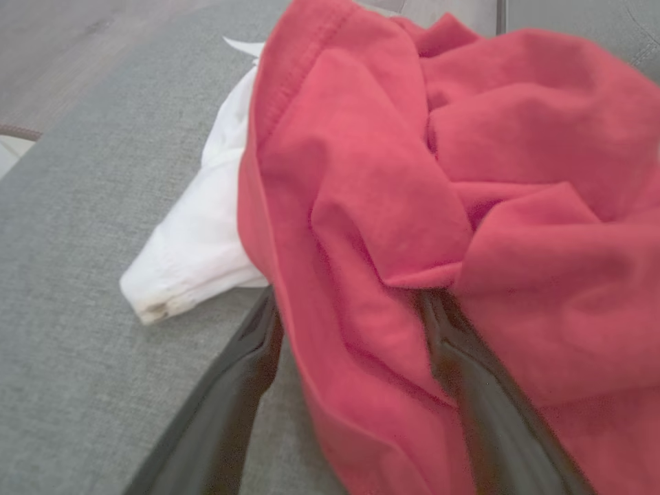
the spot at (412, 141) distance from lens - 3.5 in
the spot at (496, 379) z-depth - 2.6 in
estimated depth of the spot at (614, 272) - 2.8 in
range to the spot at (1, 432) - 3.9 in
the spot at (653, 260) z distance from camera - 2.6 in
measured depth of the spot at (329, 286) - 3.8 in
